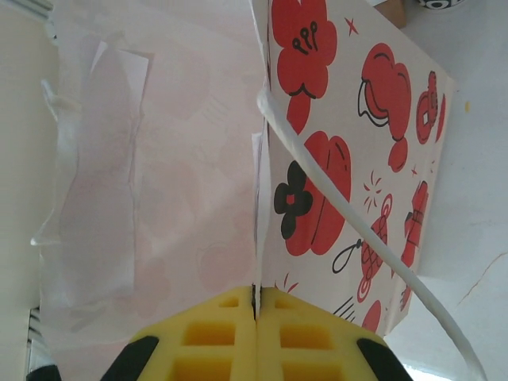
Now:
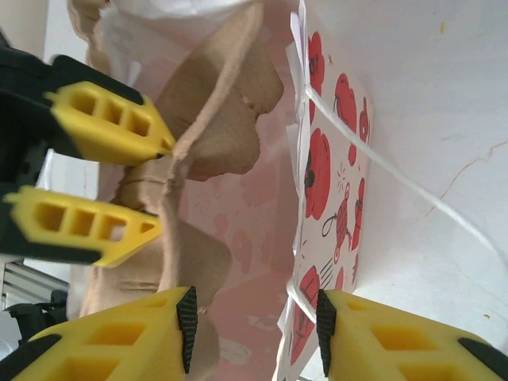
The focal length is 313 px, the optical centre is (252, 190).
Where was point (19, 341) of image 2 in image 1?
out of view
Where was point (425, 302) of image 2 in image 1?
out of view
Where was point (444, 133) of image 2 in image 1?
[473, 218]
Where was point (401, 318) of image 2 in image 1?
on the gripper
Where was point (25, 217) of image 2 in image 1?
out of view
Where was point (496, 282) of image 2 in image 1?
out of view
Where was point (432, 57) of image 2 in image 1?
[457, 137]
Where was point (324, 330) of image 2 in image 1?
on the gripper
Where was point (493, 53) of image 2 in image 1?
out of view
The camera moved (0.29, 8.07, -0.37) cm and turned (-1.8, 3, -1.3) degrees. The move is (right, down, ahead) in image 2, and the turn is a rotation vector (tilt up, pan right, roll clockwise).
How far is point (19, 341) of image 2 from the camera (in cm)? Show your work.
In image 1: out of view, so can't triangulate
Estimated depth ≈ 44.3 cm
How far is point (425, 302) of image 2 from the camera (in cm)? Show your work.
In image 1: out of view, so can't triangulate
Estimated depth ≈ 31.9 cm
